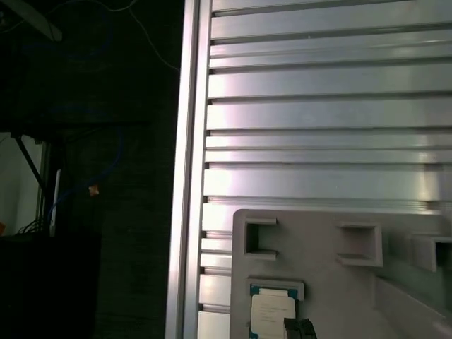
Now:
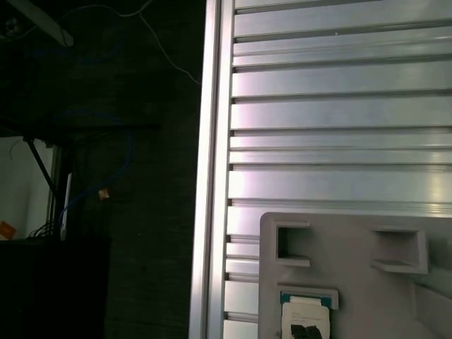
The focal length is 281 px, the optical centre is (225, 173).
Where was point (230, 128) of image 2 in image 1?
[206, 128]
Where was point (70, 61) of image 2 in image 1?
[59, 56]
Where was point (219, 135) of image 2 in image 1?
[196, 134]
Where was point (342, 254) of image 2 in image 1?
[312, 249]
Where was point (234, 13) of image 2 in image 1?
[212, 16]
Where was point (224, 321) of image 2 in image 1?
[199, 312]
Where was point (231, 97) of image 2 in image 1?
[207, 98]
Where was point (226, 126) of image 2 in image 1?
[202, 126]
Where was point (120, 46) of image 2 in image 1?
[110, 42]
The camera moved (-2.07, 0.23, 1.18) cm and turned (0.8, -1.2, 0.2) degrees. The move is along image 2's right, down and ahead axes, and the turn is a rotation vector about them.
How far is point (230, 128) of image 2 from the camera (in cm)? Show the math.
Same point in image 1: (206, 128)
Lens distortion: small
With the camera's turn undone = (206, 128) rotated by (-0.8, 1.2, -0.2) degrees = (212, 132)
Disparity in x = 212 − 230 = -18 px
Pixels from centre = 212 − 225 = -13 px
Depth = (focal length × move right − pixels from centre × move ahead) / disparity = (281 × (-2.07) − (-13) × 1.18) / (-18) = (-581.67 − (-15.34)) / (-18) = -566.33 / (-18) = 31.5 cm
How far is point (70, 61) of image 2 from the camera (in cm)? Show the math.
Same point in image 1: (59, 56)
Lens distortion: small
With the camera's turn undone = (59, 56) rotated by (-0.8, 1.2, -0.2) degrees = (67, 63)
Disparity in x = 67 − 70 = -3 px, too small to triangulate
Depth by eye ≈ 128.7 cm
